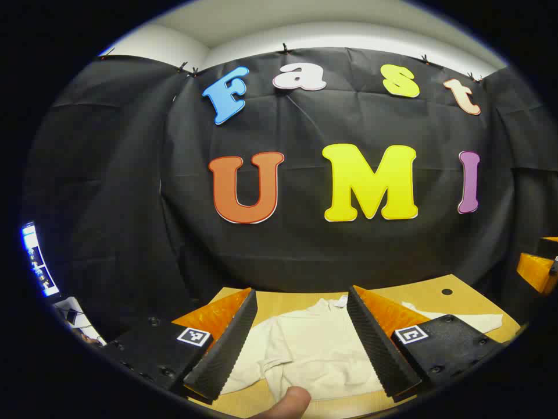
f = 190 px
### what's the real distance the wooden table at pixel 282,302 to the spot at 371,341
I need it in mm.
about 616 mm

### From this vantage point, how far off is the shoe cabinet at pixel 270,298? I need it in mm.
I can't see the shoe cabinet here.

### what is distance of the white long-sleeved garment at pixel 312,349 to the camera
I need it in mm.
about 326 mm

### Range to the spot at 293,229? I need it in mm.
about 645 mm

